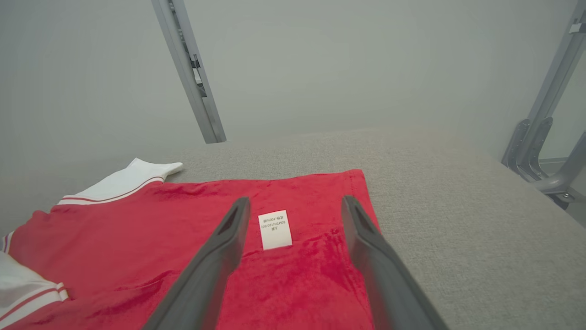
**Question:** The surface at 245,297 and the surface at 48,125: distance? (in meters) Number only.
**Answer:** 0.98

**Question:** Is the surface at 245,297 set back farther from the camera than the surface at 368,149? Yes or no?
**Answer:** no

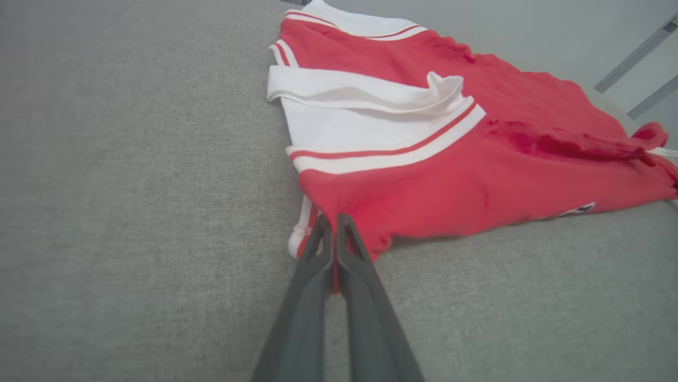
**Question:** The surface at 416,293 and the surface at 90,63: distance? (in meters) Number only.
**Answer:** 0.22

**Question:** Is the surface at 160,288 set back farther from the camera than the surface at 90,63? Yes or no?
**Answer:** no

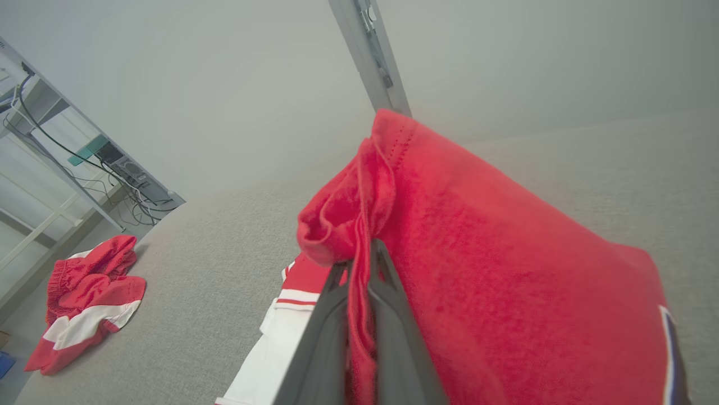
**Question:** The surface at 336,134 and the surface at 664,151: distance? (in meters) Number only.
**Answer:** 0.57

**Question:** Is the surface at 664,151 set back farther from the camera than the surface at 54,232? Yes or no?
**Answer:** no

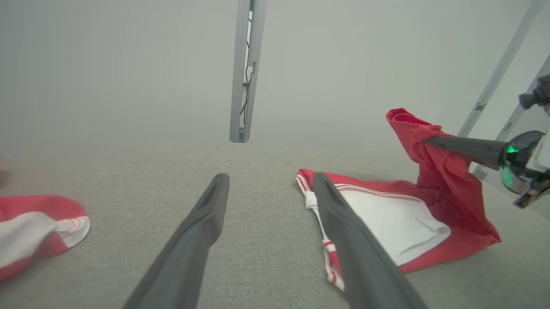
**Question:** The surface at 386,22 and the surface at 320,159: distance? (in meters) Number only.
**Answer:** 0.55

**Question:** Is the surface at 320,159 set back farther from the camera than the surface at 466,147? Yes or no?
**Answer:** yes

